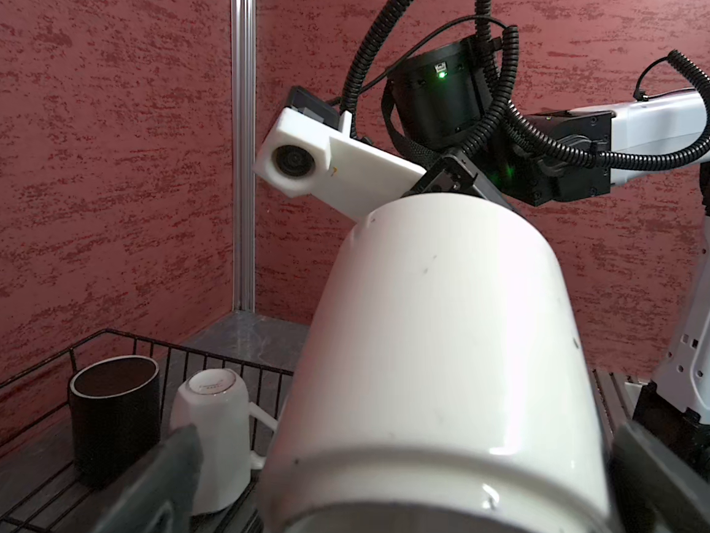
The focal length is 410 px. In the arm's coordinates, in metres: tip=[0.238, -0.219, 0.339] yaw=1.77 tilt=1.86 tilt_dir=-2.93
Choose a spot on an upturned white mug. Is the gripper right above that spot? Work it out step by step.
Upturned white mug: at (214, 431)
Where the gripper would land: (400, 449)
Offset right in the image ~ -0.168 m
Offset up in the image ~ 0.281 m
Image right, in the arm's axes = (cos(yaw), sin(yaw)) = (cos(1.77), sin(1.77)) = (-0.198, 0.980)
Image up, in the arm's axes = (-sin(yaw), cos(yaw)) = (-0.980, -0.198)
Move = offset right * image right + offset up * image up = -0.168 * (-0.198, 0.980) + 0.281 * (-0.980, -0.198) = (-0.242, -0.220) m
Target = tip + move = (0.238, -0.219) + (-0.242, -0.220) = (-0.004, -0.439) m
Distance to move = sqrt((-0.242)**2 + (-0.220)**2) = 0.327 m
Lined up (within 0.02 m)? 0.327 >= 0.02, so no
